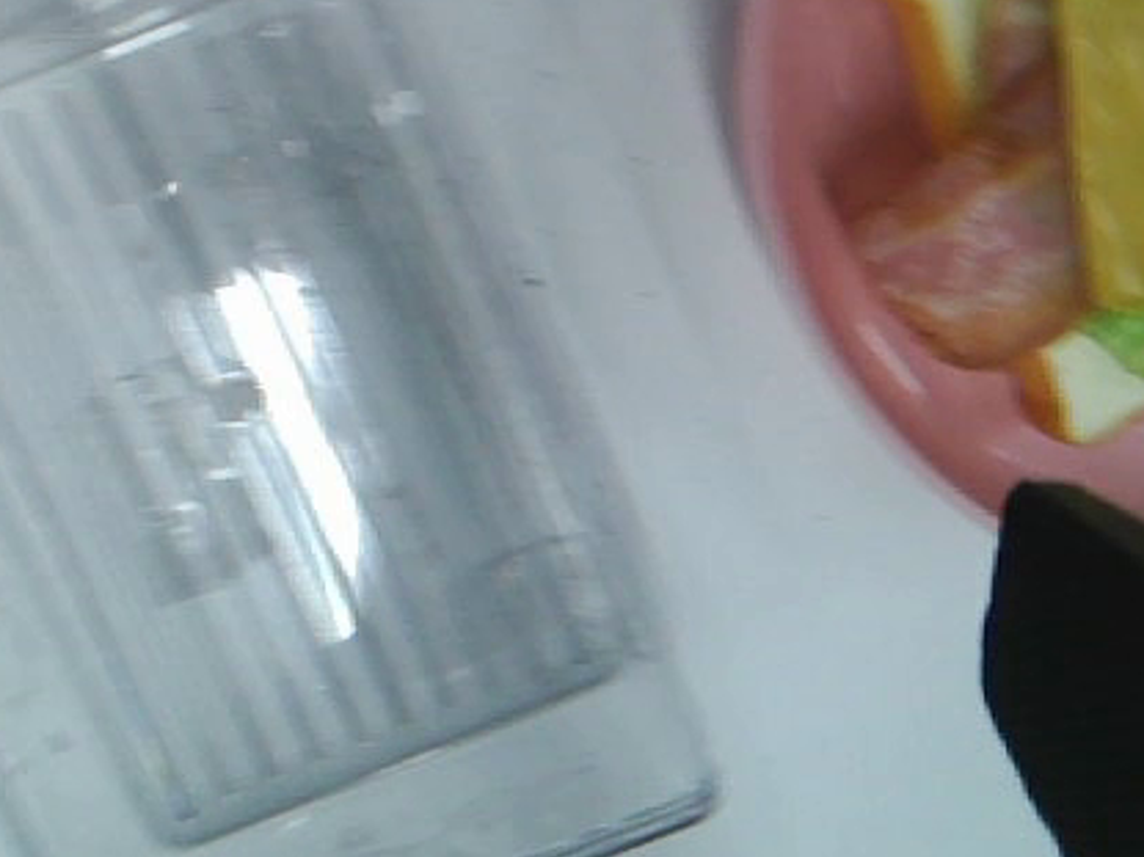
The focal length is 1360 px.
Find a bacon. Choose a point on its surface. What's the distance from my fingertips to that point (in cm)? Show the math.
Where the fingertips would meet: pixel (440, 585), depth ≈ 12.1 cm
Bacon: pixel (971, 249), depth ≈ 27.4 cm
Forward = object depth - fingertip depth = 27.4 - 12.1 = 15.3 cm
Right of the fingertips ≈ 10.6 cm
Down from the fingertips ≈ -2.8 cm
Total distance = √(forward² + right² + down²) = √(15.3² + 10.6² + (-2.8)²) = 18.8 cm
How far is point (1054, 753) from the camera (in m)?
0.111
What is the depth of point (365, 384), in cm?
30.3
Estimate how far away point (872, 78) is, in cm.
29.8
